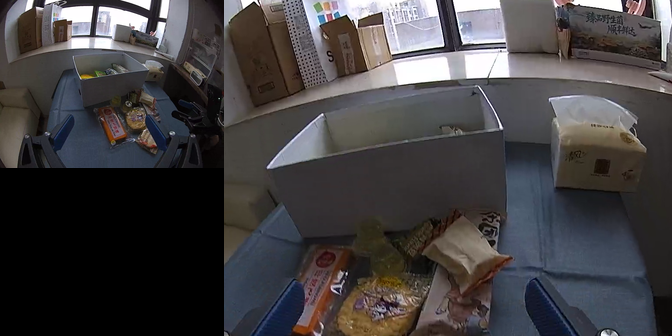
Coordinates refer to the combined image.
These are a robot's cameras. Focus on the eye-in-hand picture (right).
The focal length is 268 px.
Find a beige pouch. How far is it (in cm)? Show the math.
Location: (462, 254)
Endpoints: (448, 272), (485, 237)
Size in the image = sqrt((485 - 448)^2 + (272 - 237)^2) = 51 px
True size: about 4.8 cm
Depth = focal length * true size / size in the image = 268 * 4.8 / 51 = 25.2 cm
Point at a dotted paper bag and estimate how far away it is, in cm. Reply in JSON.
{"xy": [313, 28], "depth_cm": 71.9}
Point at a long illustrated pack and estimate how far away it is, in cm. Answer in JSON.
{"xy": [458, 315], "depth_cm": 20.9}
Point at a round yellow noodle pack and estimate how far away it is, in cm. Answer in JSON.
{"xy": [380, 309], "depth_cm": 23.1}
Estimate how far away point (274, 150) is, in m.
0.733
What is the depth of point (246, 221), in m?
0.883
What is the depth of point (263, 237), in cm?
39.7
